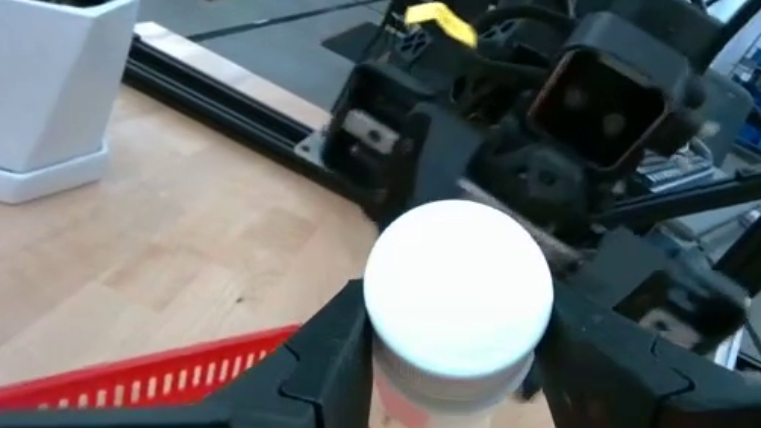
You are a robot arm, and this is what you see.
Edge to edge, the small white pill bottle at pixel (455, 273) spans 3 cm.
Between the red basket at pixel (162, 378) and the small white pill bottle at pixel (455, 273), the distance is 20 cm.
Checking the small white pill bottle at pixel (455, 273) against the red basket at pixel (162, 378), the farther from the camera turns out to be the red basket.
